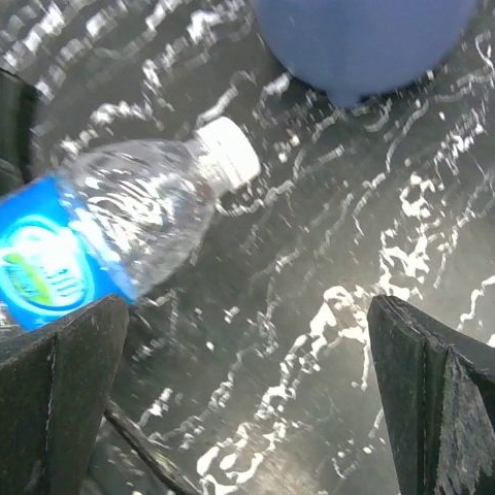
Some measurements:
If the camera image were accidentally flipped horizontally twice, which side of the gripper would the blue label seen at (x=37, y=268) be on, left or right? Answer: Left
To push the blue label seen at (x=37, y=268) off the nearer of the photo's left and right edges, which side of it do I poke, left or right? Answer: Right
